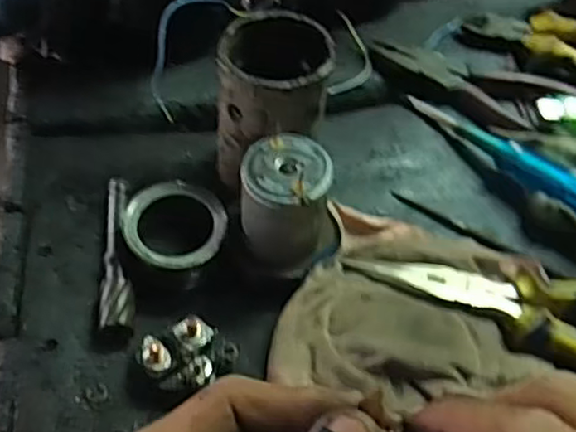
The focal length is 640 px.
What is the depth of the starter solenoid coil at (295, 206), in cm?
38.5
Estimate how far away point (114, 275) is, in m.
0.41
